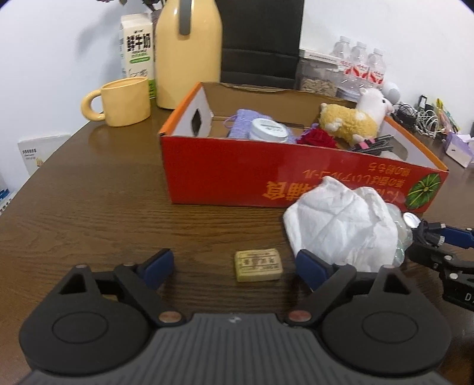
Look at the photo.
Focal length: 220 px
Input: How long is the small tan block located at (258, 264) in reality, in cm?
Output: 3.3 cm
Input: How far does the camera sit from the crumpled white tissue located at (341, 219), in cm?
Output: 14.2 cm
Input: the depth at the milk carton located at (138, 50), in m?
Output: 0.397 m
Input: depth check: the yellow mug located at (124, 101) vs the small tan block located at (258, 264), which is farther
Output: The yellow mug
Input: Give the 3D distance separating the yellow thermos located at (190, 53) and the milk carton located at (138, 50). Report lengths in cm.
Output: 17.0 cm
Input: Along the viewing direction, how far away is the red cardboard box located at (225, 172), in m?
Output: 0.180 m
